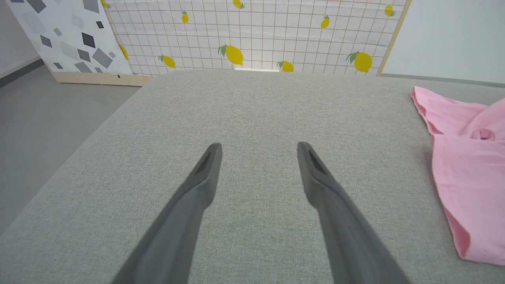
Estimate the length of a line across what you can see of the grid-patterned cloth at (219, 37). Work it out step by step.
Physical size ≈ 123.6 cm
Edges: (116, 37), (391, 37)
Size in the image = 391 − 116 = 275 px
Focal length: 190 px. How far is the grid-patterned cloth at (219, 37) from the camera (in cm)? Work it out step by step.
Depth = focal length × physical size / size in the image = 190 × 123.6 / 275 = 85.4 cm
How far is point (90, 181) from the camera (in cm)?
22.7
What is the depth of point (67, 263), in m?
0.163
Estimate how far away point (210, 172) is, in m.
0.085
